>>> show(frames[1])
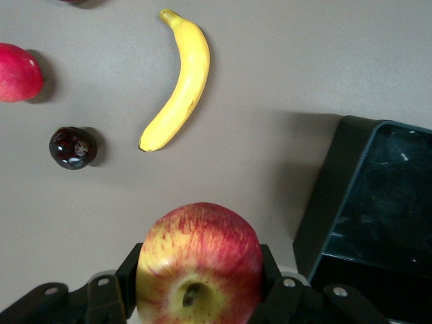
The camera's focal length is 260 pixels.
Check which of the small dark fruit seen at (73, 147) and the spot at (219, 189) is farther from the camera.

The spot at (219, 189).

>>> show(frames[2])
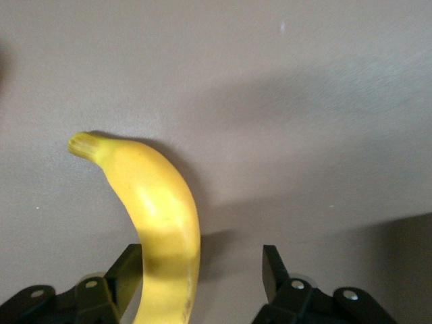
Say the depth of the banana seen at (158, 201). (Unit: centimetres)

14.8 centimeters.

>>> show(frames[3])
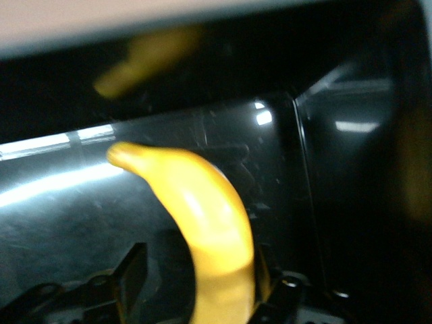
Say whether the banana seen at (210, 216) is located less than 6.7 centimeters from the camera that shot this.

No.

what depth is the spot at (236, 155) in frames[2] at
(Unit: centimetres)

18.0 centimeters.

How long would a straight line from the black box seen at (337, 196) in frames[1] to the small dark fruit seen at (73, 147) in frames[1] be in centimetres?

34.4 centimeters.

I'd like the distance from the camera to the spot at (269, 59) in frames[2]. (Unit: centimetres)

17.0 centimeters.

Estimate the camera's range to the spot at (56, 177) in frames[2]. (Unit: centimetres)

18.5 centimeters.

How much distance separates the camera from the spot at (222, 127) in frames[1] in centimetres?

38.5 centimeters.

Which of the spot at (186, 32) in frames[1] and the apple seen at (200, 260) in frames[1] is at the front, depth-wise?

The apple seen at (200, 260) in frames[1].

